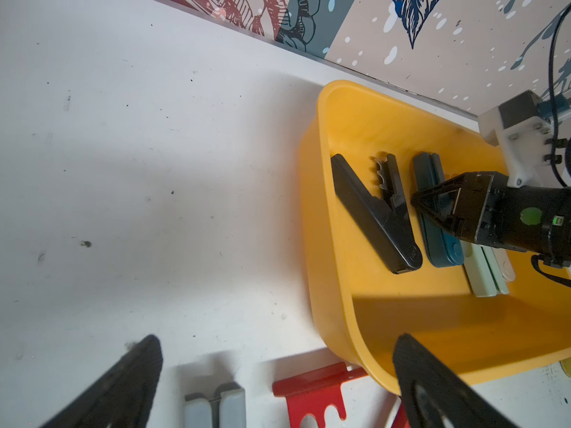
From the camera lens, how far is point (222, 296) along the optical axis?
0.623 ft

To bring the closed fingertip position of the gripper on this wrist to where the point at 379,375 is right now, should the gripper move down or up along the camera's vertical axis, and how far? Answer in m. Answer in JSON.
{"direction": "down", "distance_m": 0.041}

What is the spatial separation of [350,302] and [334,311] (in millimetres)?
18

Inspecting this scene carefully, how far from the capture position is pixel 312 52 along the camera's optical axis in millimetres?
381

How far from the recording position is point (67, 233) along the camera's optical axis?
0.519ft

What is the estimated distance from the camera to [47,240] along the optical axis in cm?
15.3

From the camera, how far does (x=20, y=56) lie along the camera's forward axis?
17.9 cm

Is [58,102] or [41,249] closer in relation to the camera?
[41,249]

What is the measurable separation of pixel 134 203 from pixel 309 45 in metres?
0.342

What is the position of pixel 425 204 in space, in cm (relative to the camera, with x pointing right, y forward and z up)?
(17.1, 30.1, 1.2)

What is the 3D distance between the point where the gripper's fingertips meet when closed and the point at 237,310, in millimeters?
105

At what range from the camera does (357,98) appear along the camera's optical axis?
24.7cm

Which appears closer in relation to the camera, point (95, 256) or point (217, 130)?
point (95, 256)

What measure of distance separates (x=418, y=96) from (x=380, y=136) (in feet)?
0.922

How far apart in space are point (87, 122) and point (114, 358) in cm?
16.7

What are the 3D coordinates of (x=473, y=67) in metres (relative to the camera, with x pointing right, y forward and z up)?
(0.353, 0.460, 0.258)

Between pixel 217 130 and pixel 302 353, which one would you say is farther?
pixel 217 130

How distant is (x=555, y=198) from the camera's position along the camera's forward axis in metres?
0.213

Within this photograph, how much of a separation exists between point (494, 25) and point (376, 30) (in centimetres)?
19.9

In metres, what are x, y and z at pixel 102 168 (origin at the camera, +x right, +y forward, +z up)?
(-0.142, 0.180, 0.033)

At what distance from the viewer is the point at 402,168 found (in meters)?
0.338

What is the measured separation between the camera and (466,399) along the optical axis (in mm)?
66

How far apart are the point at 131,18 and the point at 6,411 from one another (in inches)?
12.08

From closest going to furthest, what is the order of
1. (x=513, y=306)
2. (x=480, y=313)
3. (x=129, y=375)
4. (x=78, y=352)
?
1. (x=129, y=375)
2. (x=78, y=352)
3. (x=480, y=313)
4. (x=513, y=306)

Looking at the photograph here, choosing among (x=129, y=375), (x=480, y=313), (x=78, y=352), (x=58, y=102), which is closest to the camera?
(x=129, y=375)

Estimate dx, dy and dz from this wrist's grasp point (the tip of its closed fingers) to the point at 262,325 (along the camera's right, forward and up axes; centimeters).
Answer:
(-1.6, 10.0, -3.6)

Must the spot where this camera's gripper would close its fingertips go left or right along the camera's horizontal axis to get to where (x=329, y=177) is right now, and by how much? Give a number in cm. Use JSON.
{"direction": "right", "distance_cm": 3.7}
